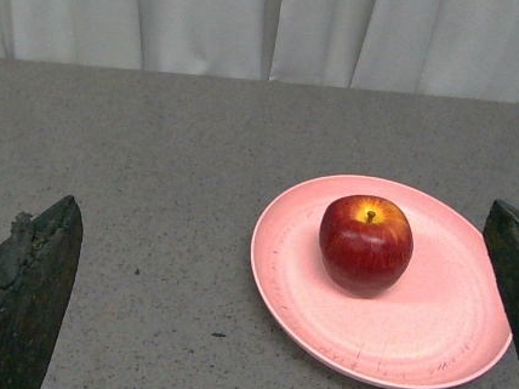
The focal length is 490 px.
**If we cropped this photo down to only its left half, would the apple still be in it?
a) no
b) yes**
a

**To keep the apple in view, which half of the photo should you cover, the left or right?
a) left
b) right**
a

